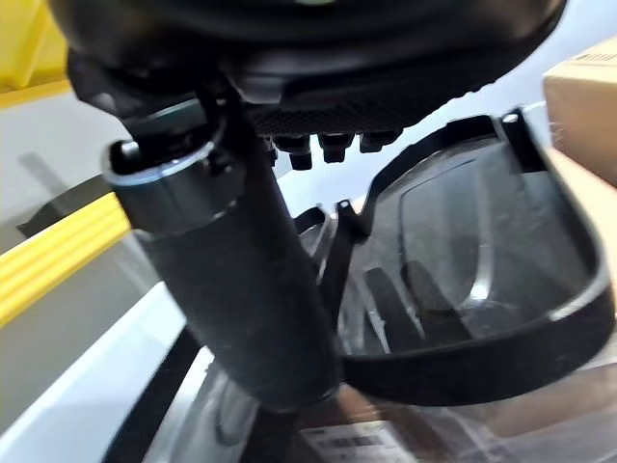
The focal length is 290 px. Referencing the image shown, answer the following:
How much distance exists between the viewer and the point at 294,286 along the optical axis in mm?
72

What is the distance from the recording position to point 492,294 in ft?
0.44

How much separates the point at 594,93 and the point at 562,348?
0.624 ft

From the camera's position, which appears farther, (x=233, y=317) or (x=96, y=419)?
(x=96, y=419)

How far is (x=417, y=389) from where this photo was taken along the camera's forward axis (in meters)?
0.11

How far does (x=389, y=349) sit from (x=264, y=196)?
0.11 meters

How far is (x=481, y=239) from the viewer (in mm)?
163

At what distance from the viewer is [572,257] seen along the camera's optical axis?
114 mm

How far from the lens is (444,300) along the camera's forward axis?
150 millimetres

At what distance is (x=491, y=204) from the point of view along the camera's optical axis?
0.18 metres

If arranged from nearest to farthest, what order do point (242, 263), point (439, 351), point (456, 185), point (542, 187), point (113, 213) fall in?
point (242, 263) → point (439, 351) → point (542, 187) → point (456, 185) → point (113, 213)

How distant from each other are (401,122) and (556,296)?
3.95 inches

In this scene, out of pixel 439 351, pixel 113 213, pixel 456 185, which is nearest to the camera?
pixel 439 351

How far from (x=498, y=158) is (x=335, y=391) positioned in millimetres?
203

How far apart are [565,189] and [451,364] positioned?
8.8cm

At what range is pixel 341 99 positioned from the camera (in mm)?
58

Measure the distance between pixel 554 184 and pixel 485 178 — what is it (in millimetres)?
70

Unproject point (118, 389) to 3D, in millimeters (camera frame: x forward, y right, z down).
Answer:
(225, -147, 116)

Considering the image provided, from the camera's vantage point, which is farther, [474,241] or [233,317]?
[474,241]

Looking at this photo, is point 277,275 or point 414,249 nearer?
point 277,275

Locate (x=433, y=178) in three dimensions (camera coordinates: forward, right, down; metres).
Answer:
(0.251, 0.109, -0.053)

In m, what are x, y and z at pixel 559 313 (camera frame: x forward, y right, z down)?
(0.088, 0.077, 0.023)

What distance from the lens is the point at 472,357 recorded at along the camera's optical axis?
0.09 m
